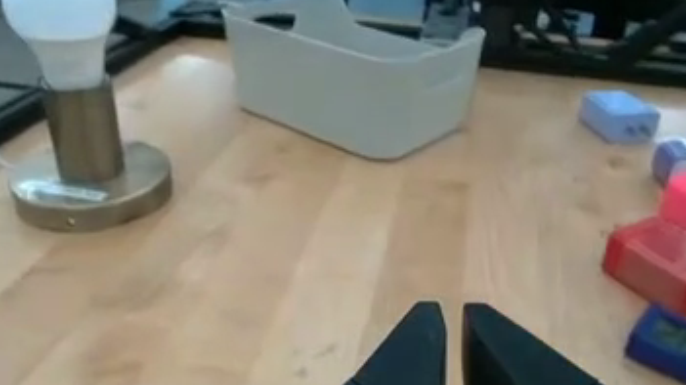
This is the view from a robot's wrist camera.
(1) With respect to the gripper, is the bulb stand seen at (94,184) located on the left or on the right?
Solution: Pretty sure it's left.
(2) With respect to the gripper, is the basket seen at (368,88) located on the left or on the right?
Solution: Pretty sure it's left.
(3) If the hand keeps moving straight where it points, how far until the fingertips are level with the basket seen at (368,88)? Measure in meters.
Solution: Roughly 0.372 meters ahead of the tips.
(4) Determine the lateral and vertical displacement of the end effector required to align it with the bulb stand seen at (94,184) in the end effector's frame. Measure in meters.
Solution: Shift 0.199 meters left and 0.063 meters down.
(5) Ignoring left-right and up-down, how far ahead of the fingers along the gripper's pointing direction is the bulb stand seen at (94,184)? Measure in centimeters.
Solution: 28.4 centimeters in the pointing direction.
